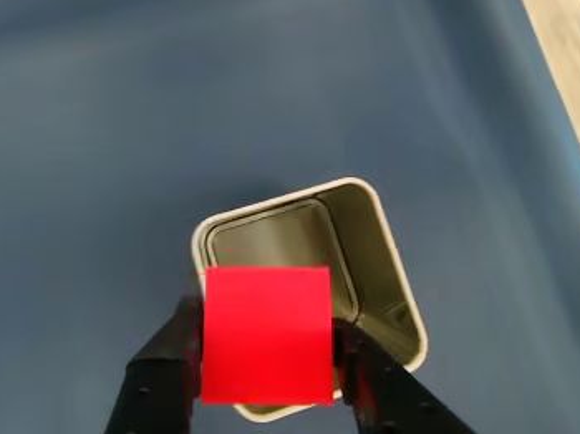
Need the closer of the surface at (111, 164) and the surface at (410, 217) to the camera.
the surface at (111, 164)
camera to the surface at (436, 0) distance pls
231mm
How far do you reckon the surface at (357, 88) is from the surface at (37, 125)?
174mm
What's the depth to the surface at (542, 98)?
245mm
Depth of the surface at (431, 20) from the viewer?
231mm
